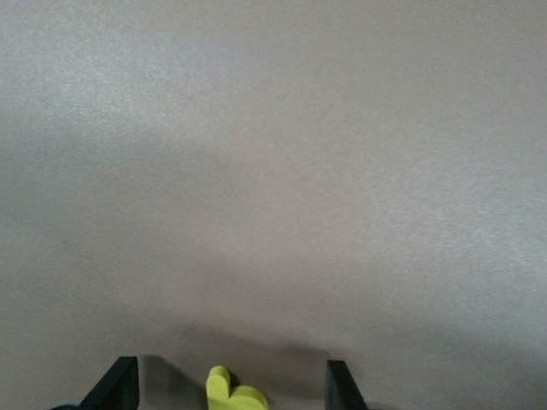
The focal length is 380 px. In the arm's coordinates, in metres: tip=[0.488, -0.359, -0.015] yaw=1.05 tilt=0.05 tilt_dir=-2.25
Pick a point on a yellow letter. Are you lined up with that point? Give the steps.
Yellow letter: at (245, 401)
Where the gripper would land: (232, 383)
Gap right in the image ≈ 0.007 m
Gap up in the image ≈ 0.000 m
Image right, in the arm's axes = (cos(yaw), sin(yaw)) = (cos(1.05), sin(1.05)) = (0.498, 0.867)
Image up, in the arm's axes = (-sin(yaw), cos(yaw)) = (-0.867, 0.498)
Move = gap right × image right + gap up × image up = 0.007 × (0.498, 0.867) + 0.000 × (-0.867, 0.498) = (0.003, 0.006) m
Goal = tip + move = (0.488, -0.359) + (0.003, 0.006) = (0.491, -0.353) m
Length of the move = √(0.003² + 0.006²) = 0.007 m
Lined up (within 0.02 m)? 0.007 < 0.02, so yes
